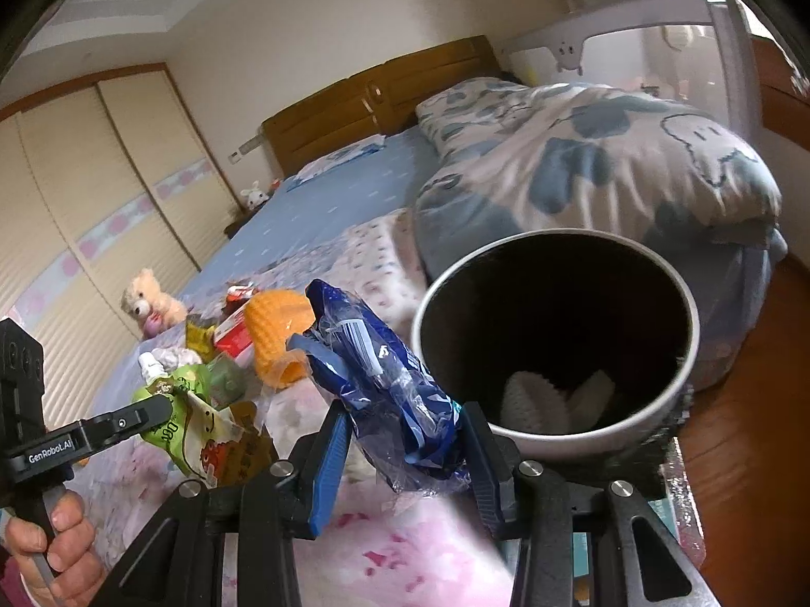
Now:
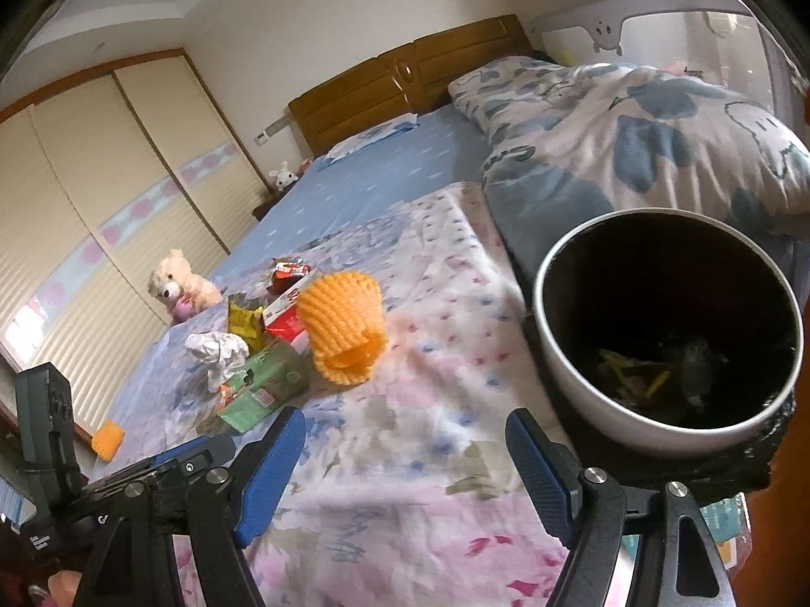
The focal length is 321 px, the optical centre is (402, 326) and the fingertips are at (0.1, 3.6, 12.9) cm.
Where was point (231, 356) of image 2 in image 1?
[186, 368]
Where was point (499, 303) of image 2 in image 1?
[395, 324]
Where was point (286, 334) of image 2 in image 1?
[231, 350]
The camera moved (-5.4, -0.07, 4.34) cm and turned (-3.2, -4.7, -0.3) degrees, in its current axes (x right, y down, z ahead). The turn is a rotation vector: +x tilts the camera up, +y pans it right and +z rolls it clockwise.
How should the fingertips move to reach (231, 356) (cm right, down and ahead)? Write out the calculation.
Match in image 1: (186, 368)
Lens distortion: too large to triangulate
Estimated depth: about 30.7 cm
Right of the camera: about -18.4 cm
Down from the camera: about 3.2 cm
Offset = (right, down, depth) - fingertips = (-18.4, 3.2, 30.7) - (0.1, 3.6, 12.9) = (-18.5, -0.4, 17.8) cm
Between the fingers? no
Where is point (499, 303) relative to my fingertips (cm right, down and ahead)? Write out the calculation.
Match in image 1: (395, 324)
Lens distortion: small
Corrected for the turn = (395, 324) rotated by (3.2, 4.7, 0.3) degrees = (421, 306)
Shift in x = 421 - 499 = -78 px
Pixels from centre = 421 - 402 = 19 px
Depth = (focal length * move right - pixels from centre * move ahead) / shift = (321 * (-5.4) - 19 * 4.34) / (-78) = (-1733.4 - 82.46) / (-78) = -1815.86 / (-78) = 23.3 cm
Right of the camera: about 7.3 cm
Down from the camera: about -1.7 cm
Offset = (right, down, depth) - fingertips = (7.3, -1.7, 23.3) - (0.1, 3.6, 12.9) = (7.2, -5.3, 10.4) cm
Between the fingers? no
